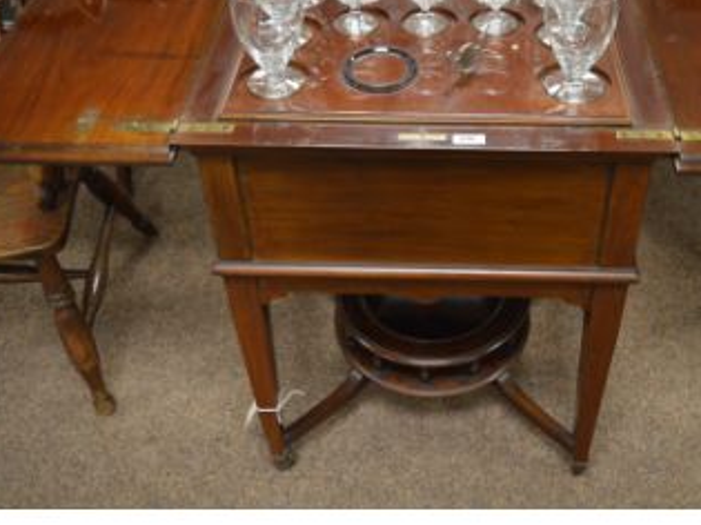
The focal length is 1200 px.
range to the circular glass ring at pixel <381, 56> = 141 cm
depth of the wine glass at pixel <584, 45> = 136 cm
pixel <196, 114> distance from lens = 132 cm
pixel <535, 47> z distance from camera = 142 cm
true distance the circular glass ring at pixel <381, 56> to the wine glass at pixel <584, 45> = 24 cm
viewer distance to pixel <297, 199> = 135 cm
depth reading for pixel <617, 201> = 132 cm
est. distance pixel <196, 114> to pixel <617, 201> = 47 cm
